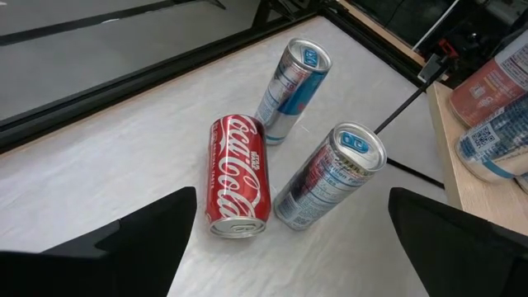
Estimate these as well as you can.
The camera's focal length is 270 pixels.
<question>Of the right or left border of the picture, which does the slim can at <492, 144> sit away from? Answer in JSON.</question>
<answer>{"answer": "left"}</answer>
<question>If a robot told to pick up whichever of the red Coca-Cola can at <239, 200> or the slim can at <492, 144> is on the left grabbed the wrong one, which did it grab? Answer in JSON.</question>
<answer>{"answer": "the slim can"}</answer>
